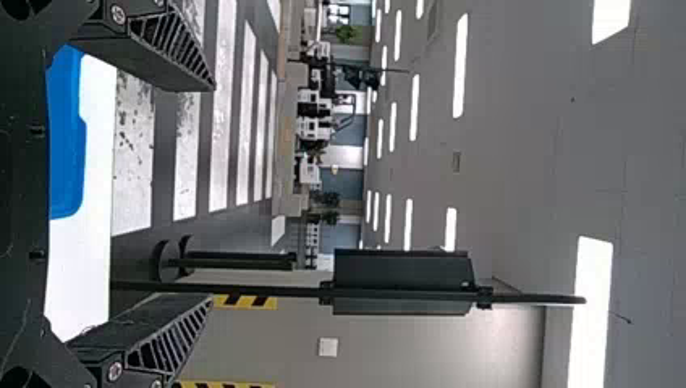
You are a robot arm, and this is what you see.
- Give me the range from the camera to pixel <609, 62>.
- 1942 millimetres.
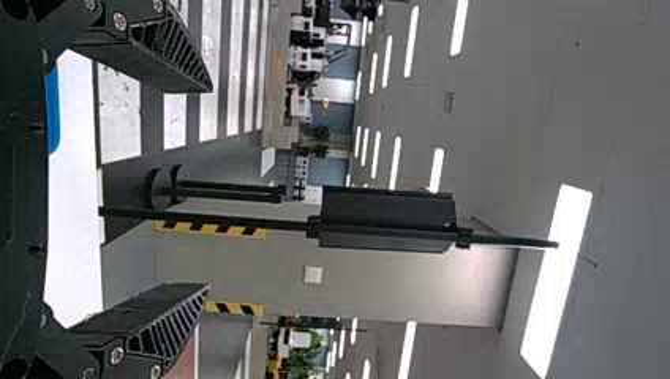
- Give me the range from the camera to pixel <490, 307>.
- 2552 millimetres.
